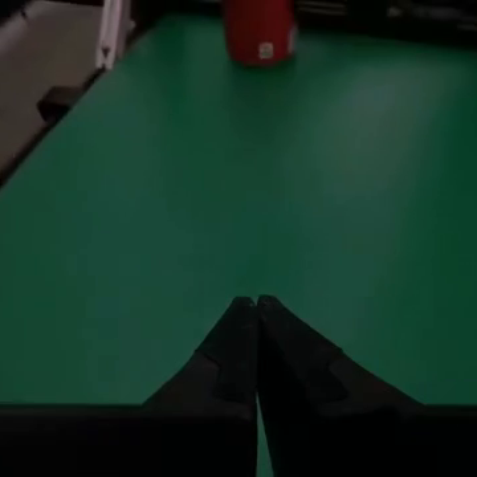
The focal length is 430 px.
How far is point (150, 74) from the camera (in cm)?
40.1
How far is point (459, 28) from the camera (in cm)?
36.4
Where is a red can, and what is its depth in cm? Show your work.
Pixel: (261, 24)
Edges: (225, 33), (296, 33)
Span in pixels = 296 − 225 = 71 px
Physical span ≈ 6.2 cm
Distance = focal length × physical span / span in pixels = 430 × 6.2 / 71 = 37.5 cm
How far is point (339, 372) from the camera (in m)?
0.07
